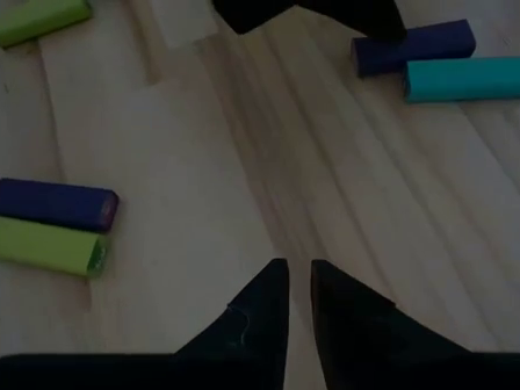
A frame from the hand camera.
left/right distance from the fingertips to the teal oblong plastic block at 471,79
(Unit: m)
0.116 meters to the right.
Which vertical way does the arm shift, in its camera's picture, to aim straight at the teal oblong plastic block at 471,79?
Up.
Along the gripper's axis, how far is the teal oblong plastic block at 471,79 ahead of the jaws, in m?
0.147 meters.
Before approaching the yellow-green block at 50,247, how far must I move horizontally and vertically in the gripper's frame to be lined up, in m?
0.135 meters to the left, 0.040 meters down.
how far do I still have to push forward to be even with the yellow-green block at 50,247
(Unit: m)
0.099 meters.
